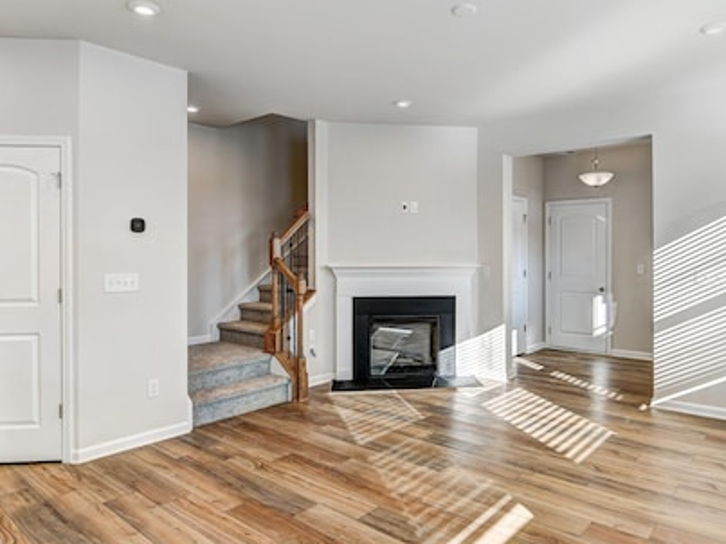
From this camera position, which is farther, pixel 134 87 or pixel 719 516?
pixel 134 87

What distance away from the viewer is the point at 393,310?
5456mm

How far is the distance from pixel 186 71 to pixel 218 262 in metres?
2.60

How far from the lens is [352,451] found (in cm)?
363

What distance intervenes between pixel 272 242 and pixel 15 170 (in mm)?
2086

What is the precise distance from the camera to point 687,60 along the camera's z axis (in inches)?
130

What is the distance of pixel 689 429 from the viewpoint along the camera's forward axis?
372 cm

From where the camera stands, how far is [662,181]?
164 inches

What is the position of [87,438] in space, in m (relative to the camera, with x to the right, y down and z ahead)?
(-1.80, 1.10, 3.68)

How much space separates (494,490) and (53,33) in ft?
12.7

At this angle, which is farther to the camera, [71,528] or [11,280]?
[11,280]

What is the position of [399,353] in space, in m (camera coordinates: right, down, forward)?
(0.42, 0.90, 5.68)

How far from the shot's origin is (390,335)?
18.6 feet

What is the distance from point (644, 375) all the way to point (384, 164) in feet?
12.1

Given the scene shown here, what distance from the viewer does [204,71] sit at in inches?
156

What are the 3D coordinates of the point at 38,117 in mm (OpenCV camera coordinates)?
(-2085, -1011, 3555)

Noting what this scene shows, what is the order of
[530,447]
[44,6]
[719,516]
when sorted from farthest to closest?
[530,447] → [44,6] → [719,516]

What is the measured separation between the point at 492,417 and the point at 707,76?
318cm

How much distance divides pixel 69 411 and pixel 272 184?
12.2ft

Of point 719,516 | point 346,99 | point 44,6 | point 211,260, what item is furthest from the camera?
point 211,260

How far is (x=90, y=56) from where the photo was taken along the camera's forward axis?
356 cm

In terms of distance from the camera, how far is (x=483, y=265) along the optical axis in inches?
218
